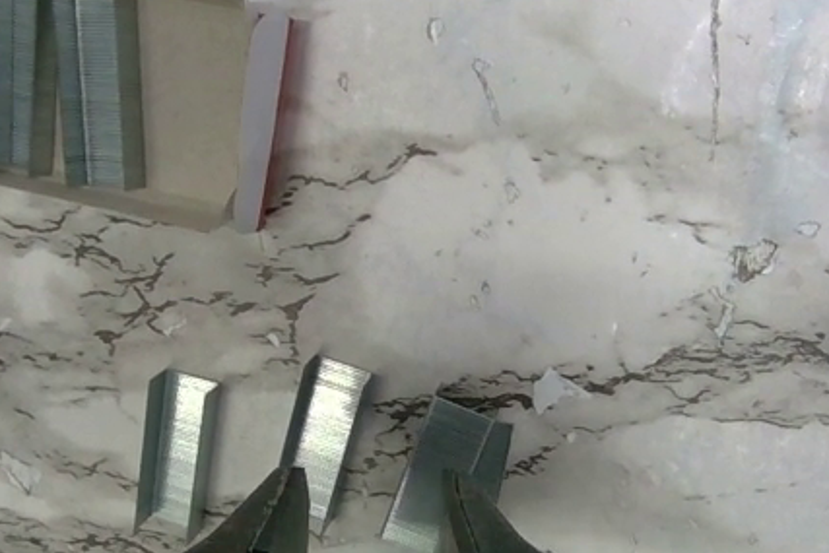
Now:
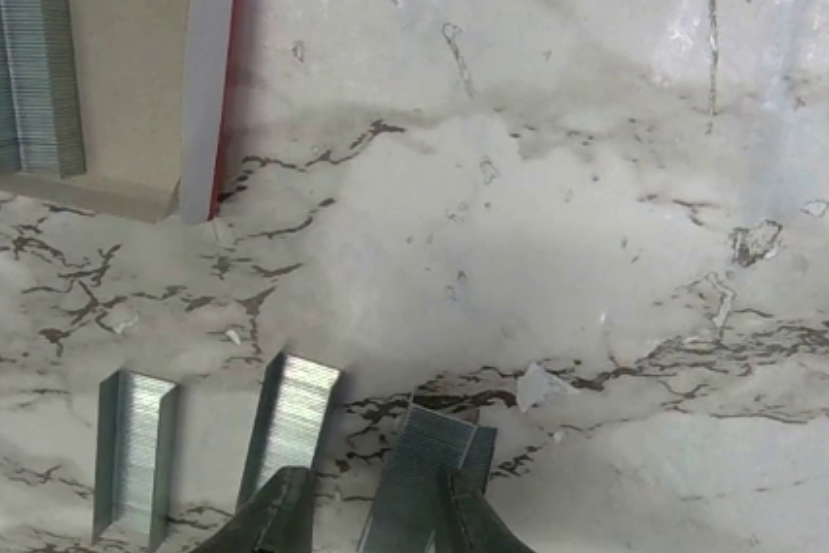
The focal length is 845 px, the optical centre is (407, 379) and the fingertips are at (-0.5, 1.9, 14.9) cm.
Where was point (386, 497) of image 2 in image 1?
[408, 493]
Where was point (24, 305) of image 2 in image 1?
[81, 308]
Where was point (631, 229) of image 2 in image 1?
[641, 246]
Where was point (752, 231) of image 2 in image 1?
[750, 249]
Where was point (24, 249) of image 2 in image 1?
[84, 256]
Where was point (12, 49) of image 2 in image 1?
[86, 76]
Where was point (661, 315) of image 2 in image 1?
[667, 325]
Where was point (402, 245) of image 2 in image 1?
[432, 257]
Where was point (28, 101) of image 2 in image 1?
[97, 122]
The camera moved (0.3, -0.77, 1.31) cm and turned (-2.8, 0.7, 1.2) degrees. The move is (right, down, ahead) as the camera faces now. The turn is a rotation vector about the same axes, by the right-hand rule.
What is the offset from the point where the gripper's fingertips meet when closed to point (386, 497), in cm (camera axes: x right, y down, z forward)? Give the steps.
In image 1: (408, 493)
Lens distortion: small
Without the rotation = (408, 493) rotated by (2.8, -0.7, -1.2) degrees = (400, 451)
Parallax in y = 451 − 497 = -46 px
Pixels from centre = 451 − 379 = 72 px
Depth = (focal length × move down − pixels from centre × move ahead) / parallax = (845 × (-0.77) − 72 × 1.31) / (-46) = (-650.65 − 94.32) / (-46) = -744.97 / (-46) = 16.2 cm
Right of the camera = (x − centre x) × depth / focal length = (386 − 407) × 16.2 / 845 = -0.4 cm
Down from the camera = (y − centre y) × depth / focal length = (497 − 379) × 16.2 / 845 = 2.3 cm
Offset = (right, down, depth) − fingertips = (-0.4, 2.3, 16.2) − (-0.5, 1.9, 14.9) = (0.1, 0.4, 1.3) cm
If I closed now, would that point be between the fingertips? maybe
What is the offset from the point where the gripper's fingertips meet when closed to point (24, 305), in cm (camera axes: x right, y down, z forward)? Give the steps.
In image 1: (81, 308)
Lens distortion: small
Without the rotation = (81, 308) rotated by (2.8, -0.7, -1.2) degrees = (66, 273)
Parallax in x = 66 − 24 = 42 px
Pixels from centre = 66 − 407 = -341 px
Depth = (focal length × move right − pixels from centre × move ahead) / parallax = (845 × 0.3 − (-341) × 1.31) / 42 = (253.5 − (-446.71)) / 42 = 700.21 / 42 = 16.7 cm
Right of the camera = (x − centre x) × depth / focal length = (24 − 407) × 16.7 / 845 = -7.6 cm
Down from the camera = (y − centre y) × depth / focal length = (305 − 379) × 16.7 / 845 = -1.5 cm
Offset = (right, down, depth) − fingertips = (-7.6, -1.5, 16.7) − (-0.5, 1.9, 14.9) = (-7.1, -3.4, 1.8) cm
If I closed now, would that point be between the fingertips? no
